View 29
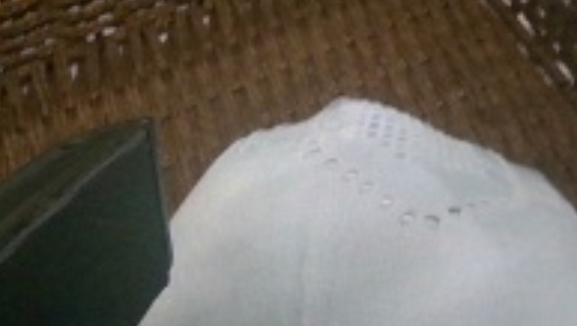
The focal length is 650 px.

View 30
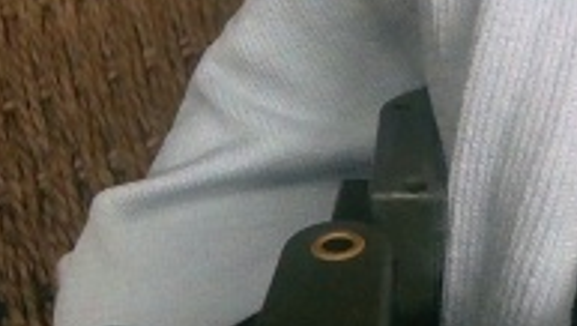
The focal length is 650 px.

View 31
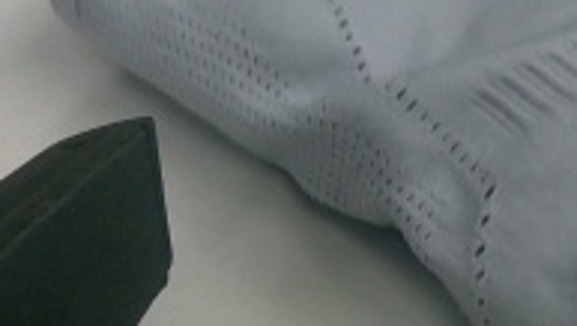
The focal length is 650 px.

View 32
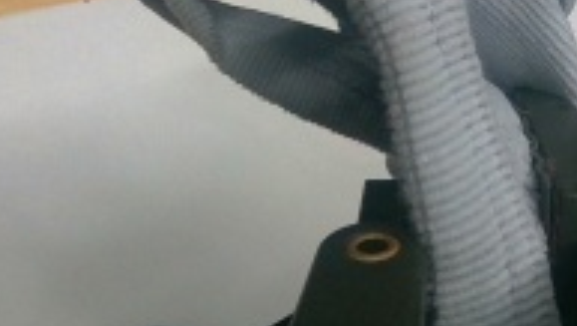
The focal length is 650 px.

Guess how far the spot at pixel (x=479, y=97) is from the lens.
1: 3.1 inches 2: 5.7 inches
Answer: 1
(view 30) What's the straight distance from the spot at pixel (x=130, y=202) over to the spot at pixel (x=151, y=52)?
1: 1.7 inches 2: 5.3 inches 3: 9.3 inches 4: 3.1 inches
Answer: 4
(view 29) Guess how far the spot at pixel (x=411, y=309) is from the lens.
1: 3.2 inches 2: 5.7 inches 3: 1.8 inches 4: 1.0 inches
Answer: 2
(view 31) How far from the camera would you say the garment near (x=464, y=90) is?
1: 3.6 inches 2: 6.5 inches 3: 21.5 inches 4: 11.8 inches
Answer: 2
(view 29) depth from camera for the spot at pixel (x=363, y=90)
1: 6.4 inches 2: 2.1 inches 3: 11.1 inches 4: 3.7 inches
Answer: 3
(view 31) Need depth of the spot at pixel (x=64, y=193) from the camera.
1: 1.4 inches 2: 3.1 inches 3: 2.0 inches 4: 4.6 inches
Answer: 2
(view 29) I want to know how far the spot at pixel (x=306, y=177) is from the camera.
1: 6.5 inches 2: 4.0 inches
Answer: 1
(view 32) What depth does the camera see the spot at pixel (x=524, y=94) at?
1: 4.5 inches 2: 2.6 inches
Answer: 1
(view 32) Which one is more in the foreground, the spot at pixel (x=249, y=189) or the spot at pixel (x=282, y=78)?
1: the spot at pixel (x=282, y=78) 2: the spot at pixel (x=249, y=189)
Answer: 1
